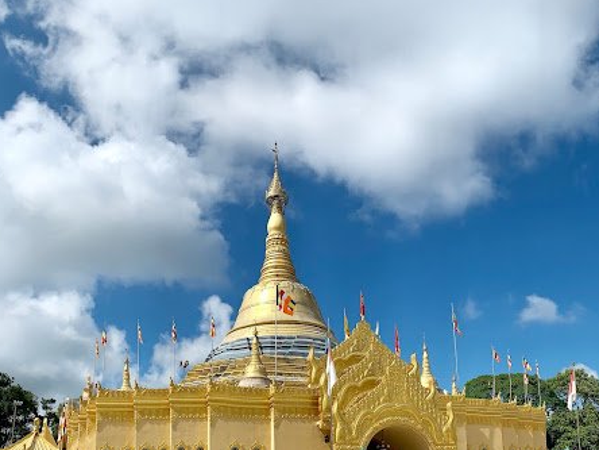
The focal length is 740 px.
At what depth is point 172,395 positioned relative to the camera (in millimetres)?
32504

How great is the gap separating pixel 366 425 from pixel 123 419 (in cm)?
1076

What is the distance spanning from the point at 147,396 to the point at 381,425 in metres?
10.4

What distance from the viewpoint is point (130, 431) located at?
108 ft

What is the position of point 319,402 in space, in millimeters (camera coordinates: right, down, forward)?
(891, 8056, 33163)

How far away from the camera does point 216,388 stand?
3228 centimetres

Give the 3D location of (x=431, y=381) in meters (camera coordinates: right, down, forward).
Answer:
(7.22, 8.61, 39.70)

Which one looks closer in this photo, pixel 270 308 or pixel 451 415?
pixel 451 415

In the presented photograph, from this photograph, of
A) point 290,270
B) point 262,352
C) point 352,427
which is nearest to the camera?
point 352,427

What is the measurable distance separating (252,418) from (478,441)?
12.4 meters

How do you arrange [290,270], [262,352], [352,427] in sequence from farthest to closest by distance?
[290,270] > [262,352] > [352,427]

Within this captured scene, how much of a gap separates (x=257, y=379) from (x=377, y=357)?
238 inches

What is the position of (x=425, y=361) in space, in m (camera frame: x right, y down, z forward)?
(7.06, 7.66, 40.58)

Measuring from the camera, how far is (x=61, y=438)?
3999cm

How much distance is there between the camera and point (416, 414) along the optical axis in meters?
32.5

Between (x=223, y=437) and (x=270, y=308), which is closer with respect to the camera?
(x=223, y=437)

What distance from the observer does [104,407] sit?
108 ft

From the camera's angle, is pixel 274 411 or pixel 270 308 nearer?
pixel 274 411

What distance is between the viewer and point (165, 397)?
1294 inches

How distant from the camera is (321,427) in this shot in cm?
3244

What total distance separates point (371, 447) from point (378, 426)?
5.62 m

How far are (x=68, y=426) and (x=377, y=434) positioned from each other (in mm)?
17679

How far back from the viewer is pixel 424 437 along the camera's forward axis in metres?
32.6
